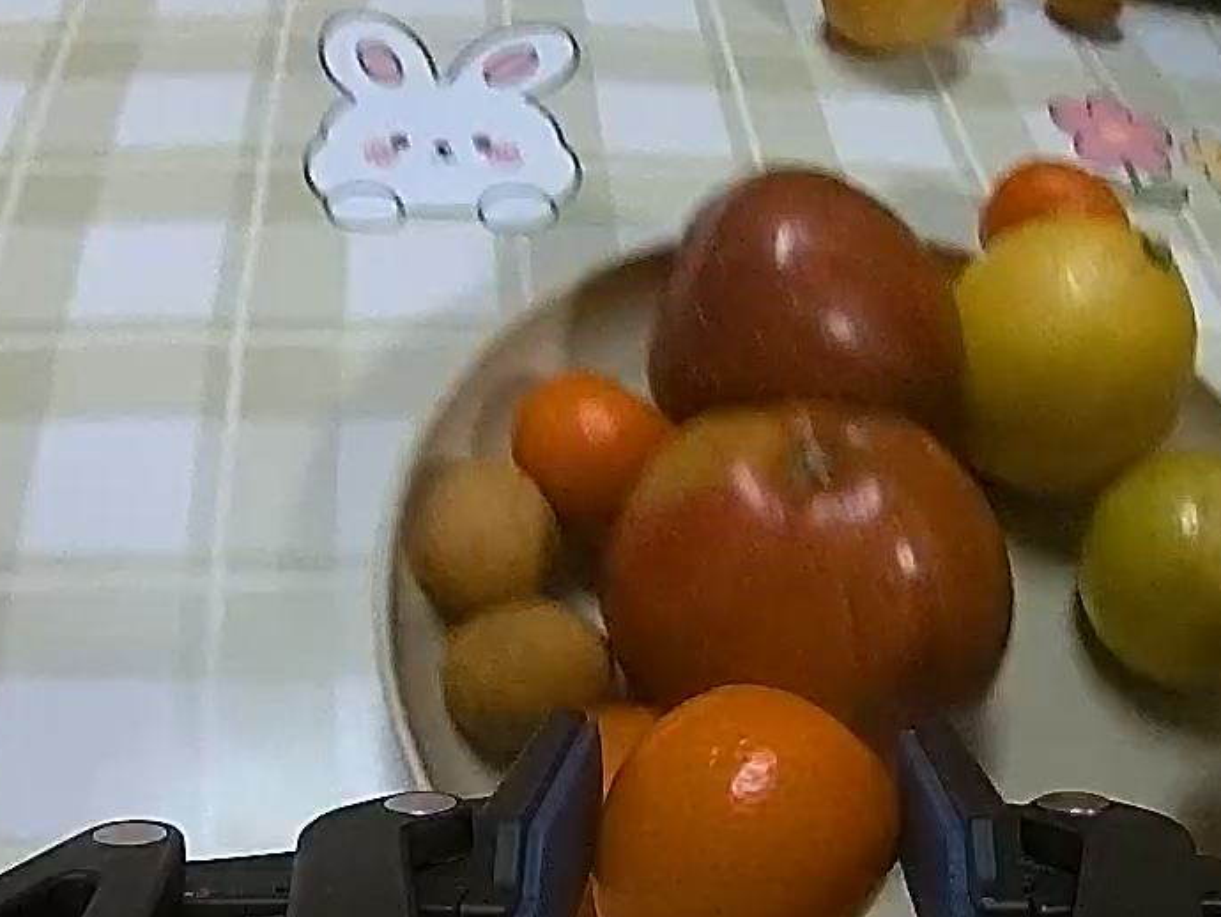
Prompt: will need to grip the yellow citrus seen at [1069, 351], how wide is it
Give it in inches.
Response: Around 1.8 in, I'd say.

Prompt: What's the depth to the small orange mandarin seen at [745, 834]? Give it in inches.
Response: About 5.3 in from the camera.

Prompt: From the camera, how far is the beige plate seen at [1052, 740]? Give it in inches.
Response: The beige plate seen at [1052, 740] sits about 9.6 in away.

